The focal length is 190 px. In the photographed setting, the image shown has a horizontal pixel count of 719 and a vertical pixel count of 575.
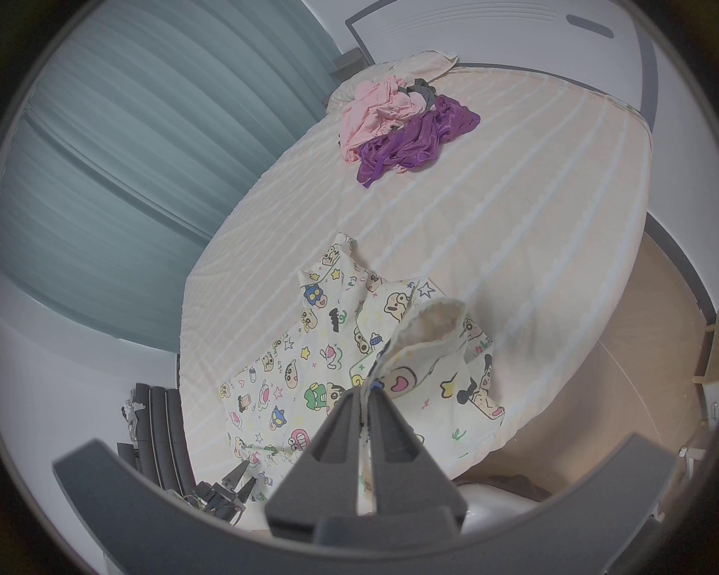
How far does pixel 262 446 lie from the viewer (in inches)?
12.36

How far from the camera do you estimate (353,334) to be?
0.286 metres

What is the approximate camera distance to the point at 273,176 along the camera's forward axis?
866mm

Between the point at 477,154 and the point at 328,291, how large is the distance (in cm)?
42.5

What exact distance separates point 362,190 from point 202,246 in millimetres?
1532

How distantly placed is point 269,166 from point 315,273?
1.306 metres

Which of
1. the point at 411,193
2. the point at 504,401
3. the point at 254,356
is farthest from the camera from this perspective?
the point at 254,356

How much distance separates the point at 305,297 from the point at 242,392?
0.308m

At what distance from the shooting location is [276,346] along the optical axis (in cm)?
39.3

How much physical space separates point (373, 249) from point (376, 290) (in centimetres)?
9.7

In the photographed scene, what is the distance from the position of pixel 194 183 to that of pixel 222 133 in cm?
39.5

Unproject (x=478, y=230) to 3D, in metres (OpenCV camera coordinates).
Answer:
(0.191, -0.091, 0.272)

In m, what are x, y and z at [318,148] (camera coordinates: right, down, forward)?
(-0.170, -0.589, 0.706)

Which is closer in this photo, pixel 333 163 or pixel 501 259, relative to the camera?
pixel 501 259

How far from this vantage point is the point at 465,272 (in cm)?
26.2

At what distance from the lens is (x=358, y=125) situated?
0.464 metres

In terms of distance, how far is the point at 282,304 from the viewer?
17.26 inches

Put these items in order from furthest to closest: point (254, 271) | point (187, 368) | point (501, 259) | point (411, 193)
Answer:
1. point (187, 368)
2. point (254, 271)
3. point (411, 193)
4. point (501, 259)

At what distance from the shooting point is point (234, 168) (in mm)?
1093

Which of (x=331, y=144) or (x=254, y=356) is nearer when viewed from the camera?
(x=254, y=356)

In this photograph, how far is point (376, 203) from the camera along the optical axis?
40.5 centimetres

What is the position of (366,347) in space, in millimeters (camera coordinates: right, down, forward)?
(12, 89, 281)

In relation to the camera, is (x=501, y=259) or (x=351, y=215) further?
(x=351, y=215)
